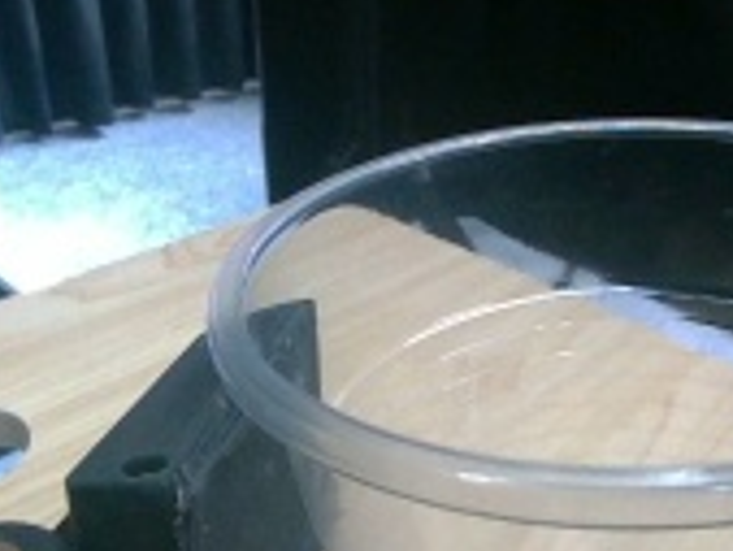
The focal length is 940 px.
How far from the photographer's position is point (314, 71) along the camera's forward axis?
1.469 meters

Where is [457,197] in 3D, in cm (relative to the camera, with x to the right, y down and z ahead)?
(1.2, -1.0, 11.8)

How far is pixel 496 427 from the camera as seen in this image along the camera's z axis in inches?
5.13

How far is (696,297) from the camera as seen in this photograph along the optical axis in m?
0.125

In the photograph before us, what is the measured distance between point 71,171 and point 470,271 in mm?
2110

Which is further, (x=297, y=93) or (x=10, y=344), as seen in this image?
(x=297, y=93)

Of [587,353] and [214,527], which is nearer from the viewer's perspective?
[214,527]

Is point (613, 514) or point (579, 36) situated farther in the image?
point (579, 36)

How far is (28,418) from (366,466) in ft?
1.063

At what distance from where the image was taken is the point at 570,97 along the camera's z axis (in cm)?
134.8

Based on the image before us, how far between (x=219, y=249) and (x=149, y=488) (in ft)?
1.365

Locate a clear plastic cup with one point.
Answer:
(648,475)

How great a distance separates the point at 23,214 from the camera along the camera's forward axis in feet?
6.344

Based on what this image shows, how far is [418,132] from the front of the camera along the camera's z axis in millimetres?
1492

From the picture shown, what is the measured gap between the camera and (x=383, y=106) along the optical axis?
145.2cm

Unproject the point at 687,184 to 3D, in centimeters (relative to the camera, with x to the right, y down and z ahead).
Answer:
(4.1, -1.2, 11.6)

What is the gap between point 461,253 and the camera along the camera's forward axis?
121mm

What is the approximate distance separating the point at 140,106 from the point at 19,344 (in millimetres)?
2124
